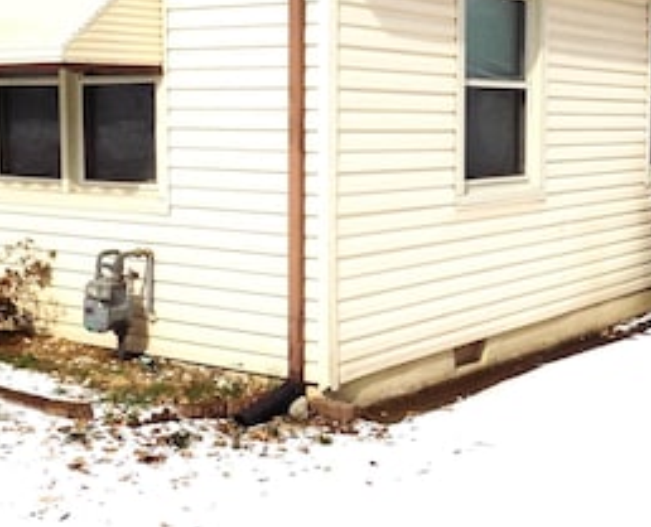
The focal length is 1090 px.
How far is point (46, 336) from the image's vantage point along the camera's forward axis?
24.8 ft

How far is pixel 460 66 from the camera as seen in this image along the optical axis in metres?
7.07

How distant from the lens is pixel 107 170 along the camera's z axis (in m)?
7.20

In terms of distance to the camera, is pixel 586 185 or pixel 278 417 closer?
pixel 278 417

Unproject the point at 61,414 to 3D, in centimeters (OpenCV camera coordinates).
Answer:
(-142, 82, 597)

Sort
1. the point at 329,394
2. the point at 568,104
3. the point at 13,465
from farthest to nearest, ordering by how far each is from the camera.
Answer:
the point at 568,104
the point at 329,394
the point at 13,465

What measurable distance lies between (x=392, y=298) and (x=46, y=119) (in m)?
2.75

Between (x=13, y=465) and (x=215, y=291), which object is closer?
(x=13, y=465)

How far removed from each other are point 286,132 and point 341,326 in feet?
3.77

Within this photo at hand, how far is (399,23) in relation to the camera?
6.50m

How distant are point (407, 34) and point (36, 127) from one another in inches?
107

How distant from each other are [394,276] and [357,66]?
1.31 meters

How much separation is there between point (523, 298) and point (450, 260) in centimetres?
109

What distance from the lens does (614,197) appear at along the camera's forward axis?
30.2 feet

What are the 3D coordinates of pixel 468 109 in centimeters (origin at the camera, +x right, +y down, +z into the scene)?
(97, -105, 733)

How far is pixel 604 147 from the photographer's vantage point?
8.92 meters

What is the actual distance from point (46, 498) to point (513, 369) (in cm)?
380

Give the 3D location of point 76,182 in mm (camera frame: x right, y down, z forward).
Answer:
(-1655, -541, 7310)

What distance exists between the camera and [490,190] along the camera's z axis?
7.51 metres

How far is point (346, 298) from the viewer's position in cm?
624

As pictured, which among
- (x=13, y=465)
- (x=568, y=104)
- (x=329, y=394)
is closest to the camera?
(x=13, y=465)

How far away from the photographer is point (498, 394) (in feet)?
22.6
